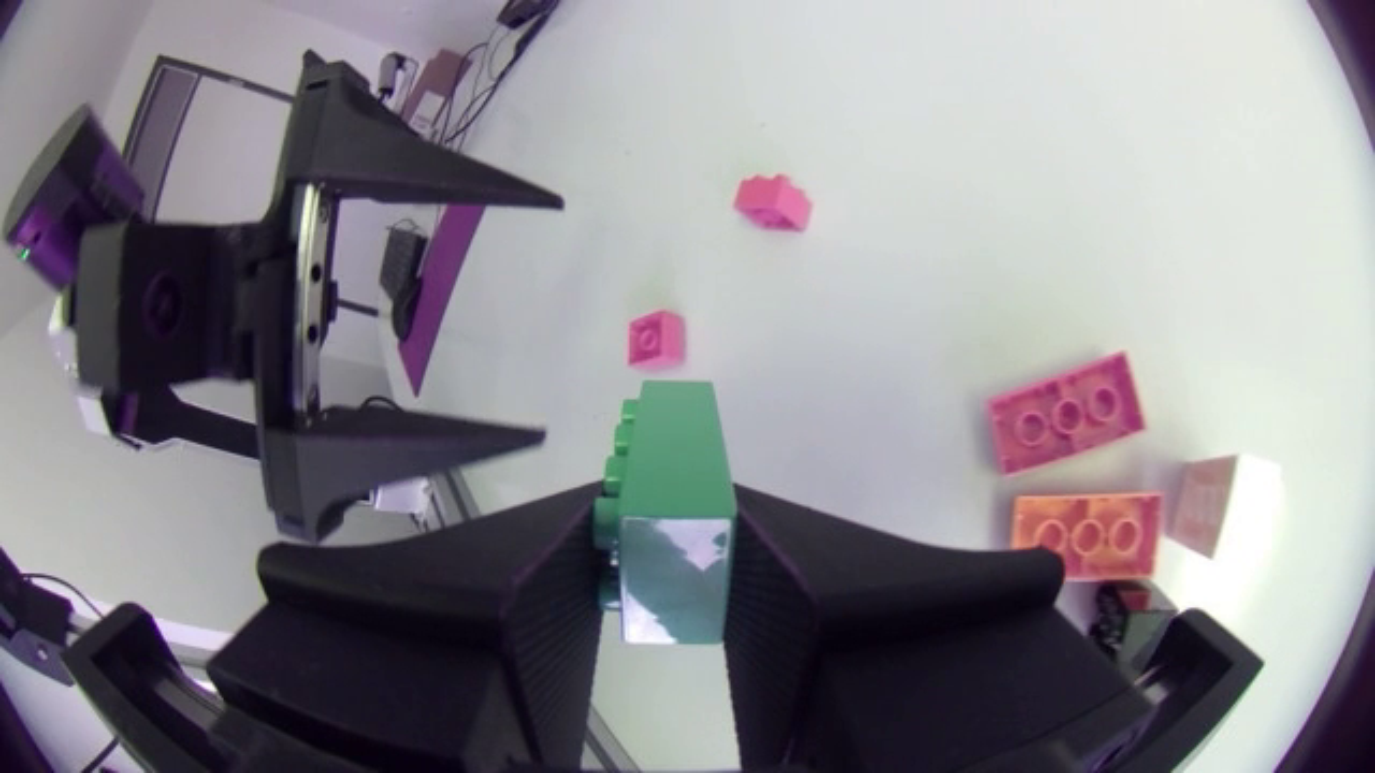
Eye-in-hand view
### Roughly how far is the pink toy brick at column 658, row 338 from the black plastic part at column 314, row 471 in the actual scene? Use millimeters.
217 millimeters.

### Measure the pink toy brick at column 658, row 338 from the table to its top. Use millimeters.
23 millimeters.

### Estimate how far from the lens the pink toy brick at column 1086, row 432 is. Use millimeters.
129 millimeters.

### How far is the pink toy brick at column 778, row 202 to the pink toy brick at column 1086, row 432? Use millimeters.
185 millimeters.

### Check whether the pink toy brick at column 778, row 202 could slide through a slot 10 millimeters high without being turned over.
No.

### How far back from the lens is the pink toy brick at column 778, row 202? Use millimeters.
244 millimeters.

